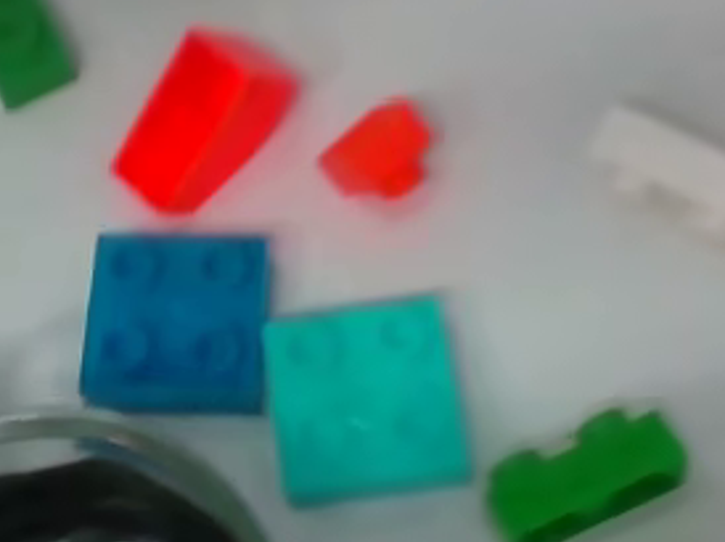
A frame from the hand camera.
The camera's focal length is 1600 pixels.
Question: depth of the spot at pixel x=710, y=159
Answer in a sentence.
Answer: Its depth is about 28.4 centimetres.

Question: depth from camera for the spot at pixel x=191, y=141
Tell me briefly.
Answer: 29.2 centimetres from the camera.

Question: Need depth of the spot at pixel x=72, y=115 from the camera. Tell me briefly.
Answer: Somewhere near 31.4 centimetres.

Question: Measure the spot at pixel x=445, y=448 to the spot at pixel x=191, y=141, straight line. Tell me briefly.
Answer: Straight line: 7.4 centimetres.

